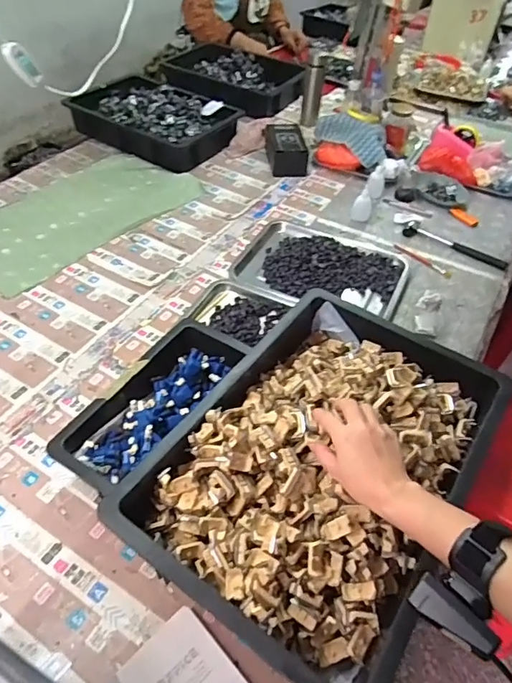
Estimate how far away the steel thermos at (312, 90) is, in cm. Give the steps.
Edge pixels: (318, 53), (306, 127)
Physical size across the line of sight ~ 24.4 cm
Size in the image = sqrt((318 - 306)**2 + (127 - 53)**2) = 75 px
Focal length ~ 480 px
Distance = focal length * physical size / size in the image = 480 * 24.4 / 75 = 156.2 cm
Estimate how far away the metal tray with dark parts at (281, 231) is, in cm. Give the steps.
Edge pixels: (241, 253), (403, 293)
Physical size across the line of sight ~ 38.3 cm
Size in the image = sqrt((403 - 241)**2 + (293 - 253)**2) = 167 px
Distance = focal length * physical size / size in the image = 480 * 38.3 / 167 = 110.1 cm
